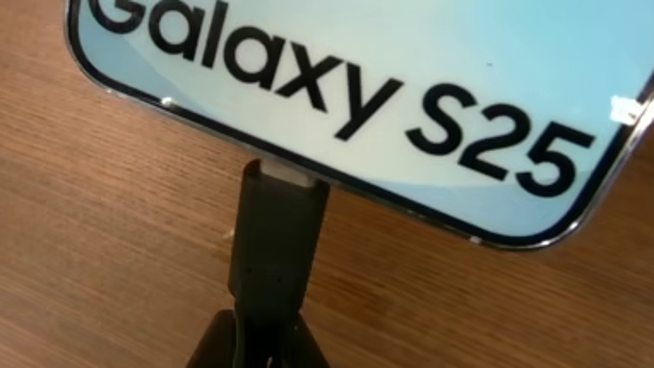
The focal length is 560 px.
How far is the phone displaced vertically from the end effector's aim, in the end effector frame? 0.059 m up.
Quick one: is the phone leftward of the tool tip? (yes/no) No.
